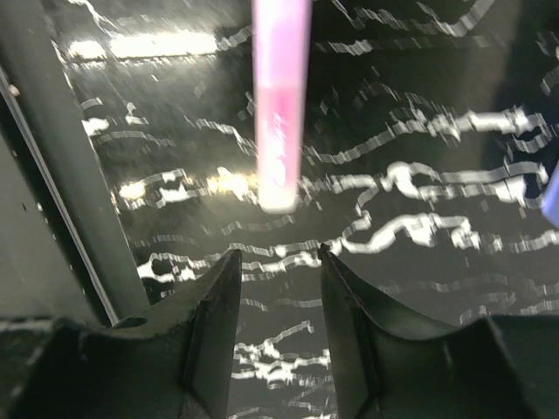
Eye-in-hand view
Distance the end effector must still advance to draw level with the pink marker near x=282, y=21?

Roughly 7.6 centimeters

